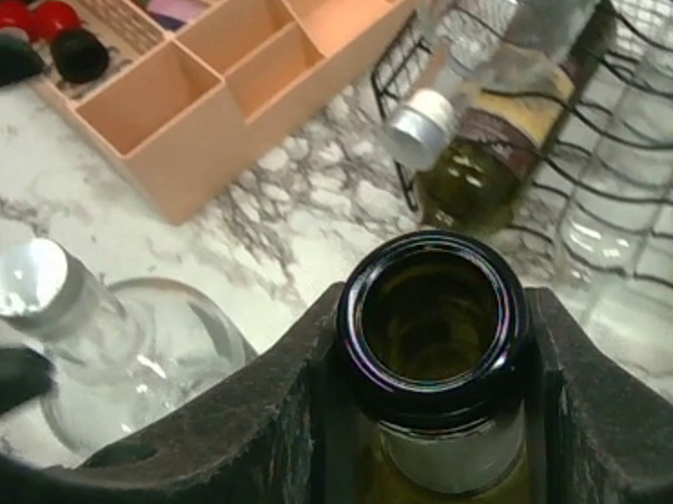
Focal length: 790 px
distance camera to the spot at [209, 327] (metres):
0.40
the spot at [147, 285] observed depth (metres):
0.40
distance from camera to the spot at [378, 153] (metres):
0.59
